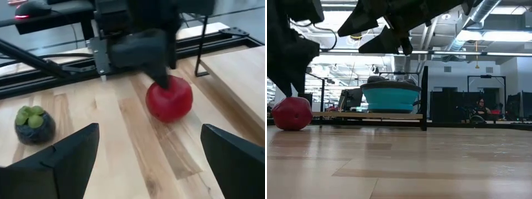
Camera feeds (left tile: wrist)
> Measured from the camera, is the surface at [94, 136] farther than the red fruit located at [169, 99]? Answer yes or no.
No
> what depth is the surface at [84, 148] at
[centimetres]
Around 8.3 cm.
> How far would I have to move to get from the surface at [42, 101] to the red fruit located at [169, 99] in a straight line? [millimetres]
Estimated: 277 mm.
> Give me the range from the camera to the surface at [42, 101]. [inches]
That's 15.4 in.
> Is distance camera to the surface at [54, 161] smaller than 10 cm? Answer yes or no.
Yes
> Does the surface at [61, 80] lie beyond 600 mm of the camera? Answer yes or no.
No
